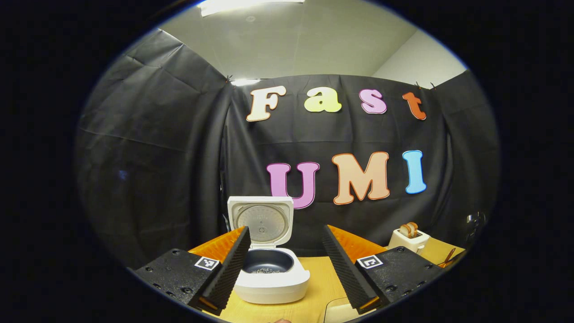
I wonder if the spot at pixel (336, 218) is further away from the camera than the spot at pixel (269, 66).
no
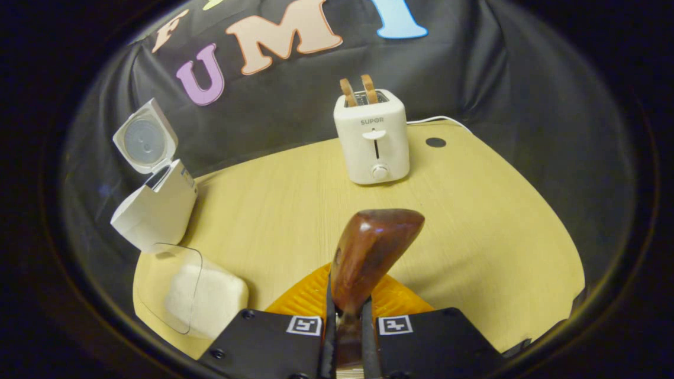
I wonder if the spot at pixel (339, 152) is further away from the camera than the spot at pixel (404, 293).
yes
